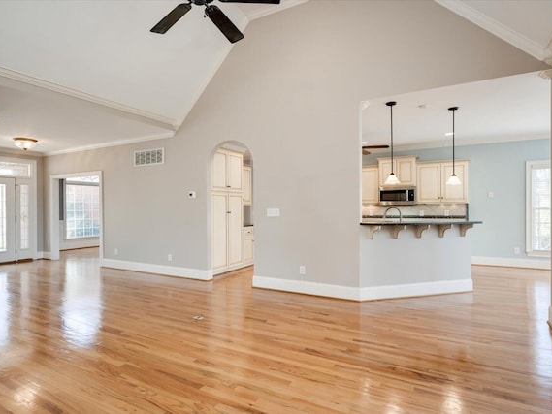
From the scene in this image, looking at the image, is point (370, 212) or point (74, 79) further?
point (370, 212)

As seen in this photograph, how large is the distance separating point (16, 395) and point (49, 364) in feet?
1.35

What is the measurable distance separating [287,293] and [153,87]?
371 centimetres

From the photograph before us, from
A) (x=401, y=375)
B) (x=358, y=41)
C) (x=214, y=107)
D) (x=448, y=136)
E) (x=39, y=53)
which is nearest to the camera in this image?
(x=401, y=375)

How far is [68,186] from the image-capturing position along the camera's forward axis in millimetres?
9627

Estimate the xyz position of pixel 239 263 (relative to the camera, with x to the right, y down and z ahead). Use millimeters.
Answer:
(-768, 1171, 6390)

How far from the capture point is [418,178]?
732 centimetres

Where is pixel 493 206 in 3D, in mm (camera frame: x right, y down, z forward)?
(4755, -20, 6862)

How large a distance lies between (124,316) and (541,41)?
5.29m

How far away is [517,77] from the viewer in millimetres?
3439

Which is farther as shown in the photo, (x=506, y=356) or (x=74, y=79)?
(x=74, y=79)

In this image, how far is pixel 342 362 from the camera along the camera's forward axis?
8.26ft

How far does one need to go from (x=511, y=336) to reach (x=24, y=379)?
421cm

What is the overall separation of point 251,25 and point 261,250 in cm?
352

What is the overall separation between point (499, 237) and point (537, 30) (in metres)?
5.11

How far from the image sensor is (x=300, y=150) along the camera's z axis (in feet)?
14.8

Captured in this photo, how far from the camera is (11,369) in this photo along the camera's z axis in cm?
240

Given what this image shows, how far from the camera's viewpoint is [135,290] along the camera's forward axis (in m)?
4.76

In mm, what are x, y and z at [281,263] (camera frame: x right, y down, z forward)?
(87, 855, 4679)

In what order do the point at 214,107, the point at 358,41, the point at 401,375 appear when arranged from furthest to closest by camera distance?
1. the point at 214,107
2. the point at 358,41
3. the point at 401,375

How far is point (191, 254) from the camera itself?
5.56m

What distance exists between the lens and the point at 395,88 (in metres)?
3.94

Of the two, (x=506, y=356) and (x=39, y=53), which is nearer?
(x=506, y=356)
